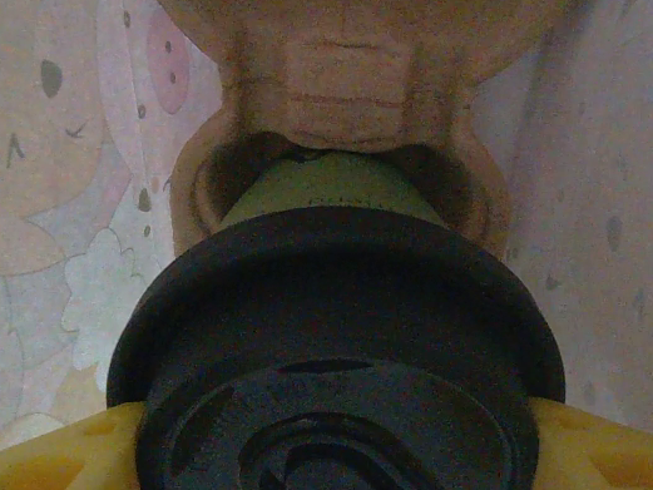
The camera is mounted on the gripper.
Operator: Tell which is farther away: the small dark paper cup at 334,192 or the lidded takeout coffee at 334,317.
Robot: the small dark paper cup
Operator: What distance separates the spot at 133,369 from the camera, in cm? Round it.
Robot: about 9 centimeters
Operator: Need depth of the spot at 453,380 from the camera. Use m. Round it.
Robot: about 0.07 meters
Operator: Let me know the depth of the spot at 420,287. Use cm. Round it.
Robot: about 8 centimeters
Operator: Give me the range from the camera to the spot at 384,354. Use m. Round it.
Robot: about 0.07 meters
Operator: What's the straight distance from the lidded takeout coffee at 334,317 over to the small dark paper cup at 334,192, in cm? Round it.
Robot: about 4 centimeters
